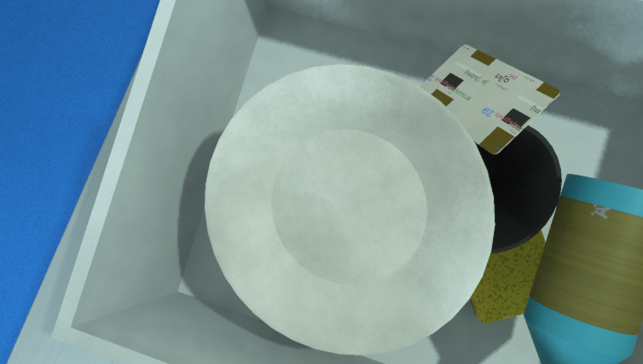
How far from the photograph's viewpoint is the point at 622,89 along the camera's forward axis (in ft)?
1.438

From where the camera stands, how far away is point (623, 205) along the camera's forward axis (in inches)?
12.04

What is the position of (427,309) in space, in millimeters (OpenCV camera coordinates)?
(67, 80, 338)

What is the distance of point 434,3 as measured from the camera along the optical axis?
386mm

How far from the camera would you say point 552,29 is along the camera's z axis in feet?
1.209

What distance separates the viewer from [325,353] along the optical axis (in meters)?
0.440

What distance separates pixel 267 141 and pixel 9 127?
1.241 metres

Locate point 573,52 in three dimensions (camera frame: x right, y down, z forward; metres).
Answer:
(0.187, -0.096, 0.396)

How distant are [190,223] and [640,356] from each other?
38.0 cm

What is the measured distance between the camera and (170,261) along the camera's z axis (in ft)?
1.486

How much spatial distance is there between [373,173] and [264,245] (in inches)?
3.65

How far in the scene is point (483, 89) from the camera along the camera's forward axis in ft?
1.121

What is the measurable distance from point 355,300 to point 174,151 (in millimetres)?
172

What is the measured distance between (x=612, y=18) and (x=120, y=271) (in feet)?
1.183

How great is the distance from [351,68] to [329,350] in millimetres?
184

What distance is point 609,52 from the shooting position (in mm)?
377

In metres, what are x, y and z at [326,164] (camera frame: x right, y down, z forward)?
(0.003, -0.011, 0.355)

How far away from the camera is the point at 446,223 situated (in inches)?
13.18
